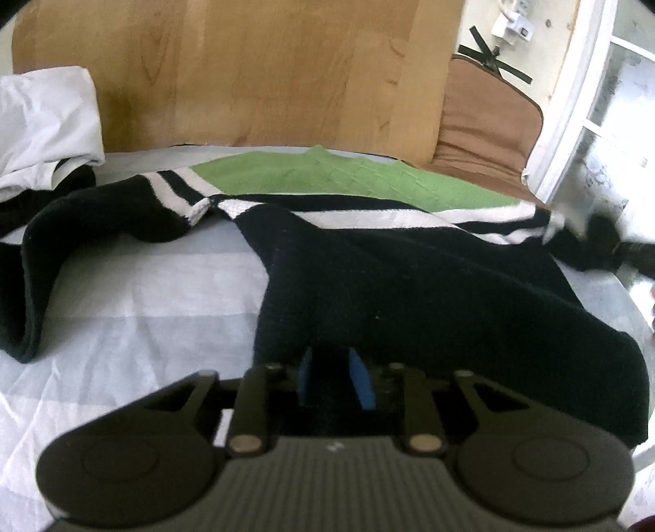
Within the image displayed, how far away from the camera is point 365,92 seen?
438mm

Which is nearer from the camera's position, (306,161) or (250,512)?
(250,512)

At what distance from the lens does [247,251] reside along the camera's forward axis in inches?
9.36

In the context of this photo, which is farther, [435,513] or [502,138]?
[502,138]

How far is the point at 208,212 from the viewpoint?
0.266 meters

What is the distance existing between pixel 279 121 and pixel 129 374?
0.431 m

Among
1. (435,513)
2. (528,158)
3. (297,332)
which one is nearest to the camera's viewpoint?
(435,513)

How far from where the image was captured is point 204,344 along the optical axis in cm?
16.7

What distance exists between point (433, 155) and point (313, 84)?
263 millimetres

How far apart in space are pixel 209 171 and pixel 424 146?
394mm

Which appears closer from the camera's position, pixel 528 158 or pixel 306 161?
pixel 306 161

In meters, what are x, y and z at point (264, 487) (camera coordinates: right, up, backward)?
(-0.013, -0.038, -0.045)

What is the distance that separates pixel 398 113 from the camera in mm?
474

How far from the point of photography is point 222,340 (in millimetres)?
173

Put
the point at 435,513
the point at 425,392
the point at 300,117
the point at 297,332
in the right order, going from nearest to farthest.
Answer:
1. the point at 435,513
2. the point at 425,392
3. the point at 297,332
4. the point at 300,117

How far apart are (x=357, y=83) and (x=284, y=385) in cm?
49.2

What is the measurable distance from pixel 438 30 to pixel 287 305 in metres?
0.538

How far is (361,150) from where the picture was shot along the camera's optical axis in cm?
50.8

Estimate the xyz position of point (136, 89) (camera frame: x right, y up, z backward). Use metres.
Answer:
(-0.304, 0.291, -0.325)

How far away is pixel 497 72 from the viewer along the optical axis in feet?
1.489

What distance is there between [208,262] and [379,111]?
41.0 centimetres

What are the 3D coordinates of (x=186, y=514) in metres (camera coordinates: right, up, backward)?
(-0.025, -0.040, -0.036)

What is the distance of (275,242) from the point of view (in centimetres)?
20.5
